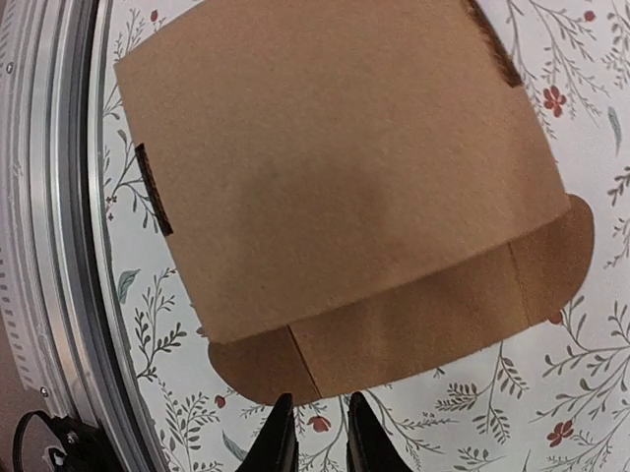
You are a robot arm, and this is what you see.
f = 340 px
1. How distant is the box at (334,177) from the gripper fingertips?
The gap is 2.7 in.
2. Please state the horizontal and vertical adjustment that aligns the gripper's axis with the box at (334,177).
Move the gripper 0.1 in right and 2.6 in up.
